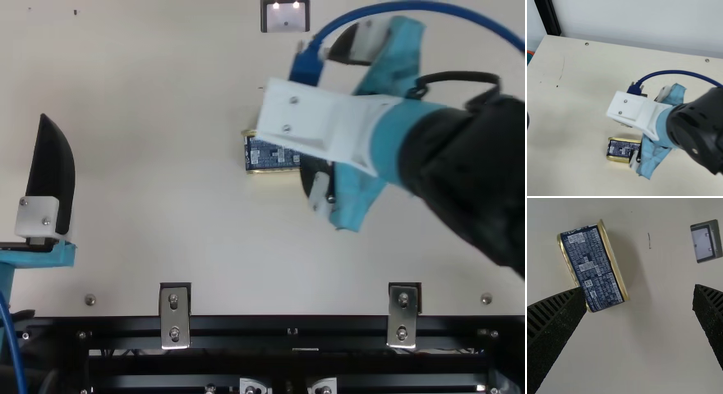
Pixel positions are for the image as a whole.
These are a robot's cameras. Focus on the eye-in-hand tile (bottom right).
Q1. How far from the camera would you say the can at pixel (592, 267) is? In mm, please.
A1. 177 mm

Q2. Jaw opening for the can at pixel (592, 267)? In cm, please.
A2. 4.9 cm

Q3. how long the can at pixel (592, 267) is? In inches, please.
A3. 3.6 in

